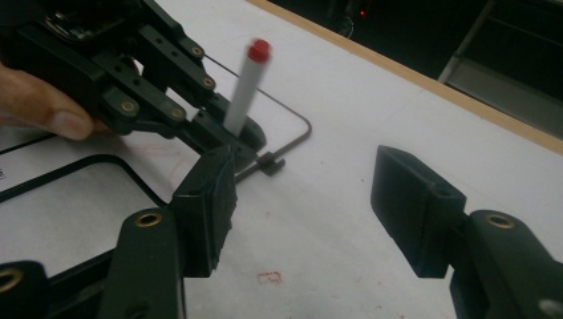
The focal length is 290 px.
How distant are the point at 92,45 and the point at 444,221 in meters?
0.161

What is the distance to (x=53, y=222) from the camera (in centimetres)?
17.2

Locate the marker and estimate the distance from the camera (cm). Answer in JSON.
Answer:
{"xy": [244, 85], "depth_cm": 12.7}

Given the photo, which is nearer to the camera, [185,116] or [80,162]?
[185,116]

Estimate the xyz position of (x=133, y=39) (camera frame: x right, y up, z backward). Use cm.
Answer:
(-8.0, 6.5, -15.6)

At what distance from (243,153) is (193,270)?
8.7cm

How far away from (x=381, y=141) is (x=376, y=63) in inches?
8.68

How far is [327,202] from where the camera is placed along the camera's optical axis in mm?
223

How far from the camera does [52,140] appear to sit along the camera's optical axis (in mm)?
213

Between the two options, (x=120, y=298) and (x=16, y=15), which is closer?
(x=120, y=298)

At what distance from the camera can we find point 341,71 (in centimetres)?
39.4

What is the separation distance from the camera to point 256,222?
199mm

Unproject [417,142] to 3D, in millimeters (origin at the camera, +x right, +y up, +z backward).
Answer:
(144, 17, -304)

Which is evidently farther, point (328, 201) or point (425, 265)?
point (328, 201)

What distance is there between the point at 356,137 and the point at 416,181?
21.6cm

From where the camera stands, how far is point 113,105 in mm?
131

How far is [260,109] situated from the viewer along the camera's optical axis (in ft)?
0.948

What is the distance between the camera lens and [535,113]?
134.0 centimetres
